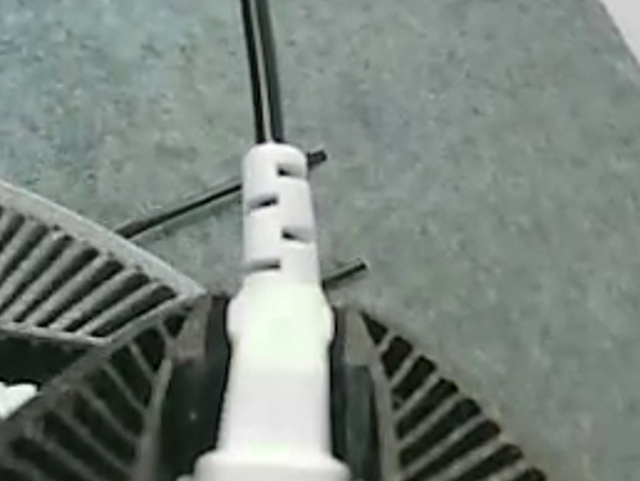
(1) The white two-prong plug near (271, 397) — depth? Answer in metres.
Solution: 0.125 m
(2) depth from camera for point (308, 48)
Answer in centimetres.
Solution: 55.6 cm
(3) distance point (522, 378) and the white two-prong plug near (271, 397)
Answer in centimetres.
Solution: 38.7 cm
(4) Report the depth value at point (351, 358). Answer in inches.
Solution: 5.0 in
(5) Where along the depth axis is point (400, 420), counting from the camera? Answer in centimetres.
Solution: 11.4 cm
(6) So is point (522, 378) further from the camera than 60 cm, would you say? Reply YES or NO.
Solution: NO
